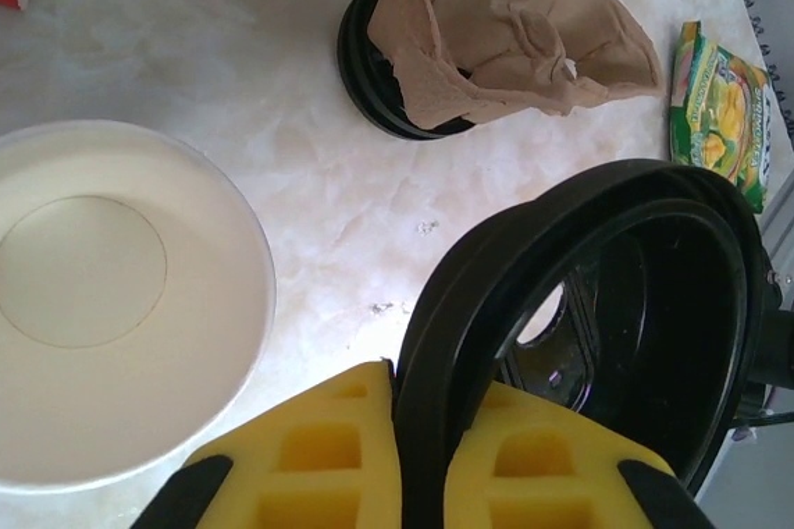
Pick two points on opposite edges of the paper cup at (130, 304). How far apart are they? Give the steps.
Actual span ≈ 8.7 cm
Endpoints: (130, 125), (130, 472)
Span in pixels = 472 - 125 = 347 px
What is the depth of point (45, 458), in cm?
13.2
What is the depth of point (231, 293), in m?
0.17
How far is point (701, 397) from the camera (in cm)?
12.0
